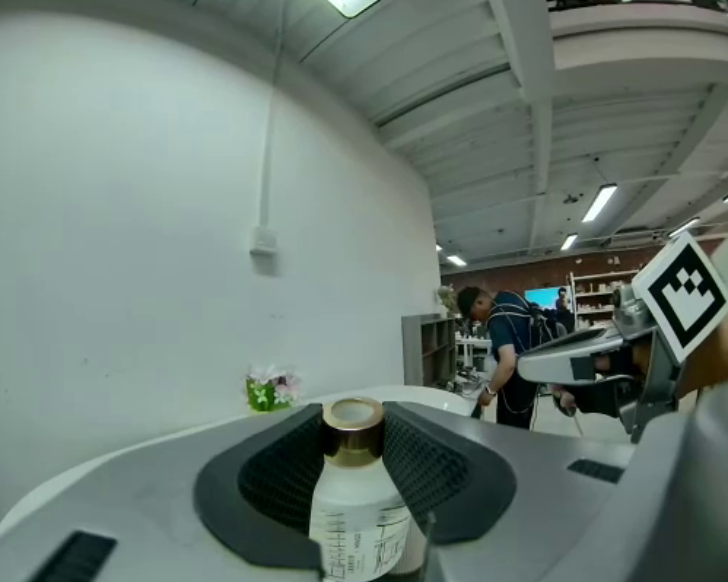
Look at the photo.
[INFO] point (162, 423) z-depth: 1.3 feet
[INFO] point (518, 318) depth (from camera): 4.3 feet
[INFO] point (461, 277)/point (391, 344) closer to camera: point (391, 344)
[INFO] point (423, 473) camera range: 0.2 feet
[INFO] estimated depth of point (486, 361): 13.6 feet
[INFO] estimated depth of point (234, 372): 1.9 feet
